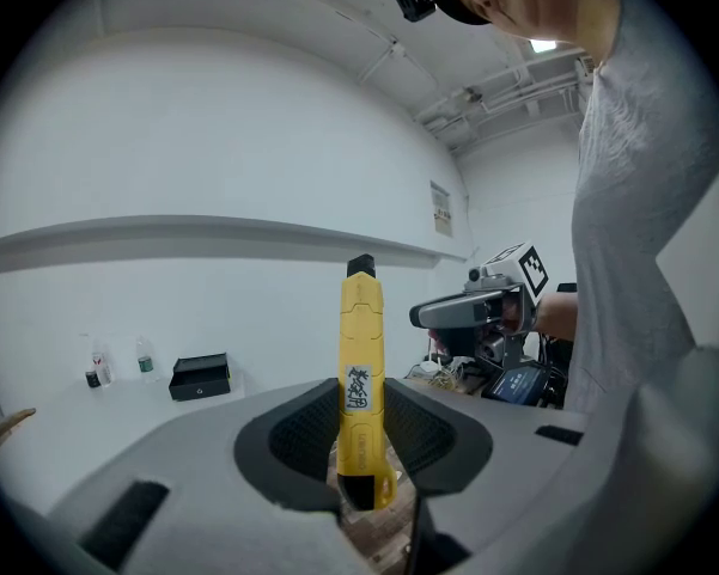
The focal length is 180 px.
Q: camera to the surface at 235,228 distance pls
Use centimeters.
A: 74.2 cm.
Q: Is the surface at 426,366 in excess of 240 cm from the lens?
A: No.
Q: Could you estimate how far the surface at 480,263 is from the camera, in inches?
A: 76.5 in.
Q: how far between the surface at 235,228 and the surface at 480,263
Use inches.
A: 93.6 in.
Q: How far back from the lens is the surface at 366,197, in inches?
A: 41.4 in.
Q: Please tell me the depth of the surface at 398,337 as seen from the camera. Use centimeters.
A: 141.2 cm.
